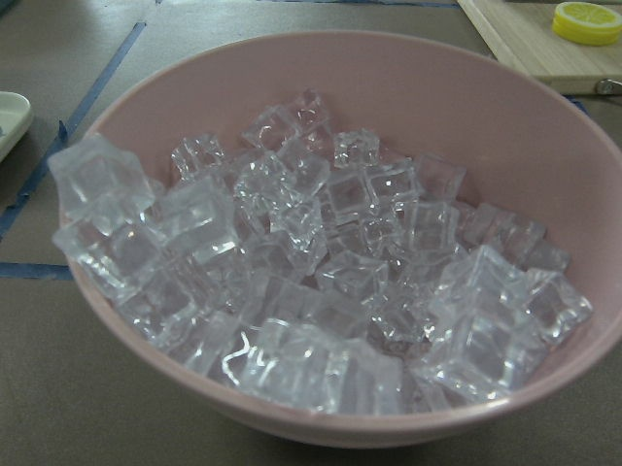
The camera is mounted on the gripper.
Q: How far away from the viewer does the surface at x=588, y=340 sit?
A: 5.5 inches
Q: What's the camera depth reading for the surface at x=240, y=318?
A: 5.8 inches
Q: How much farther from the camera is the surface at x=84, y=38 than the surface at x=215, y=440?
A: 9.9 inches
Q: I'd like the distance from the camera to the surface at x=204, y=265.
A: 6.5 inches
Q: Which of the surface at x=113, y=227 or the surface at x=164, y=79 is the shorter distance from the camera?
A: the surface at x=113, y=227
